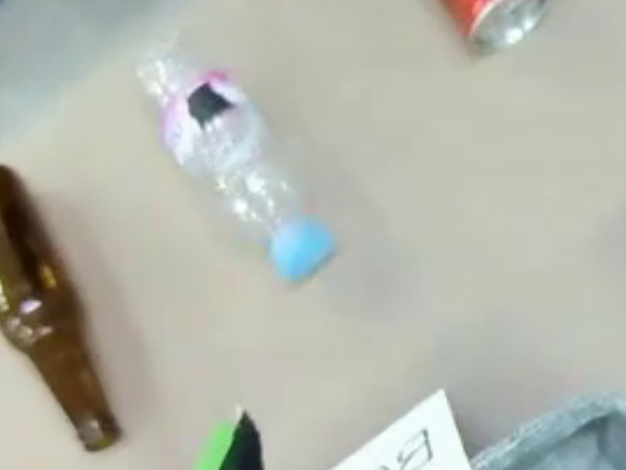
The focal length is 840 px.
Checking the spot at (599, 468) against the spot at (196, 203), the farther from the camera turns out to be the spot at (196, 203).
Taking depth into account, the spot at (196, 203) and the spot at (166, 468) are 159 mm apart.
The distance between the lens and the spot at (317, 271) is 477 mm.
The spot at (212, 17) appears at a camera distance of 548 mm.
